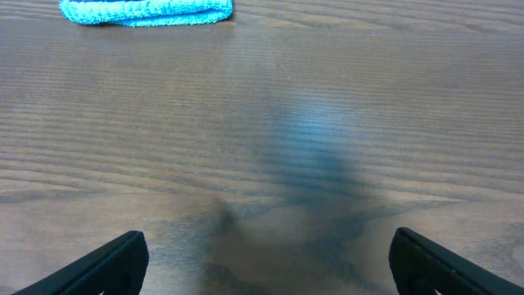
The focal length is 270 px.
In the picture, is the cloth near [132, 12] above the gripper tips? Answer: yes
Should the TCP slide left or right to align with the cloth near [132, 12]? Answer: left
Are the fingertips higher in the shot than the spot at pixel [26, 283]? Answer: yes
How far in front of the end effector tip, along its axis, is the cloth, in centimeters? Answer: 21.2 cm
